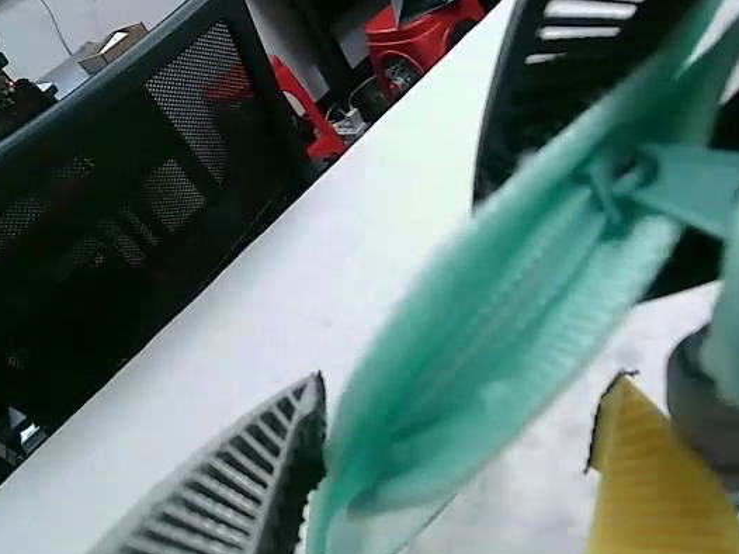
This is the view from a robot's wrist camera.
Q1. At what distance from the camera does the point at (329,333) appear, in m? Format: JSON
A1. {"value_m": 0.445}

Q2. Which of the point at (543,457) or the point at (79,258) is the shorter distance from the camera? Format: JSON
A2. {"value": "point at (543,457)"}

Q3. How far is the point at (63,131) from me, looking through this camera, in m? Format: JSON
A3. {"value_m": 0.508}

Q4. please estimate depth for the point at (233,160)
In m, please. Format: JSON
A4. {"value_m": 0.665}

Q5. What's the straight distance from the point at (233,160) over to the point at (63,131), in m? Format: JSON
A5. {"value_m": 0.187}

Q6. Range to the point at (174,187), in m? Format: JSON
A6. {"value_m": 0.624}

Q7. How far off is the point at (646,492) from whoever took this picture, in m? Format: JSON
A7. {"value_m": 0.089}

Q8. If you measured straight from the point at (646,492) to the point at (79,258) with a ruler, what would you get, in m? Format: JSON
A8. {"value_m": 0.589}

